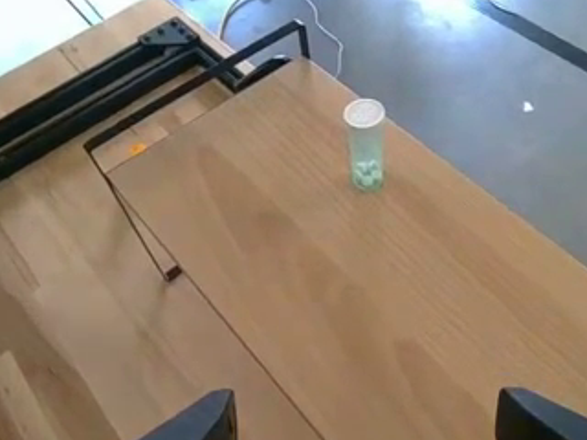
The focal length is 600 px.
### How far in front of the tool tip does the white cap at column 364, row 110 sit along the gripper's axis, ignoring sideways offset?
310 millimetres ahead.

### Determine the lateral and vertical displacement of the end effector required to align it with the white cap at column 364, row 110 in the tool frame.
Move 17 millimetres right and 41 millimetres up.

